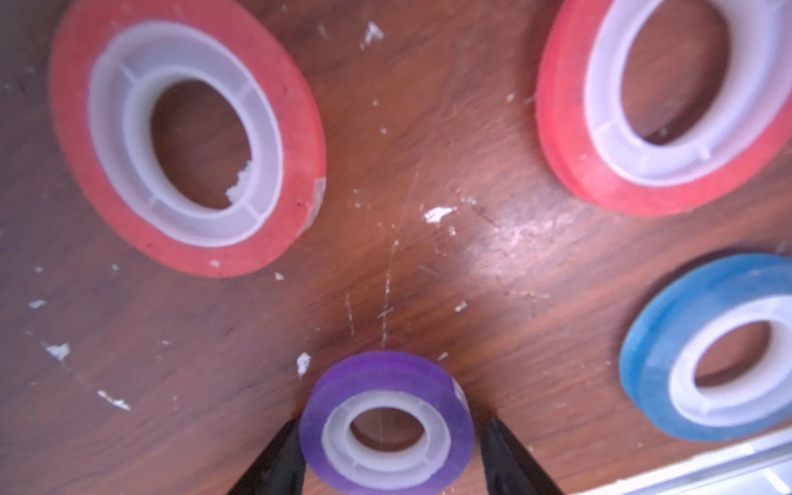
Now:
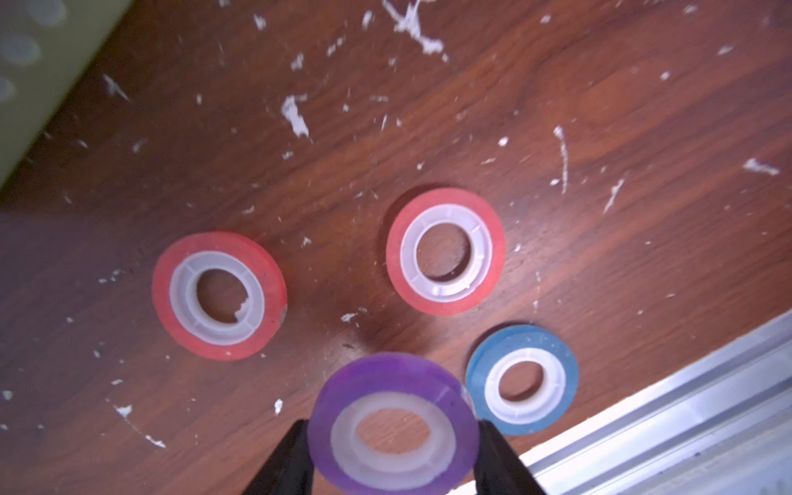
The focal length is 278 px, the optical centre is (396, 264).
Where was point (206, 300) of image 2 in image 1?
[172, 159]
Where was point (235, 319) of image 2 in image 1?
[228, 203]
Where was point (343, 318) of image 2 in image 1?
[428, 216]
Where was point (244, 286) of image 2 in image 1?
[243, 124]
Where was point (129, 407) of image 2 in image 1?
[65, 347]
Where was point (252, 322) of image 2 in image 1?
[259, 204]
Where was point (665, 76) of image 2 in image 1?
out of view
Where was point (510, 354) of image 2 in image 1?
[737, 305]
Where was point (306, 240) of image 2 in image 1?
[372, 31]
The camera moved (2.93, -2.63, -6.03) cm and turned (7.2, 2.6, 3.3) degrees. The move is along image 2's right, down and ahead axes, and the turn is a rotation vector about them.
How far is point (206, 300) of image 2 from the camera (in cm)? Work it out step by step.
In image 1: (172, 159)
Lens distortion: small
With the camera's turn undone = (172, 159) rotated by (-7.2, -2.6, -3.3) degrees = (154, 207)
Parallax in y = 207 - 300 = -93 px
Pixels from centre = 207 - 264 = -57 px
Depth = (focal length * move down - pixels from centre * move ahead) / parallax = (278 * (-2.63) - (-57) * (-6.03)) / (-93) = (-731.14 - 343.71) / (-93) = -1074.85 / (-93) = 11.6 cm
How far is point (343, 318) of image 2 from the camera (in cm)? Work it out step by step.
In image 1: (428, 216)
Lens distortion: small
With the camera's turn undone = (428, 216) rotated by (-7.2, -2.6, -3.3) degrees = (413, 250)
Parallax in x = 413 - 343 = 70 px
Pixels from centre = 413 - 396 = 17 px
Depth = (focal length * move right - pixels from centre * move ahead) / parallax = (278 * 2.93 - 17 * (-6.03)) / 70 = (814.54 - (-102.51)) / 70 = 917.05 / 70 = 13.1 cm
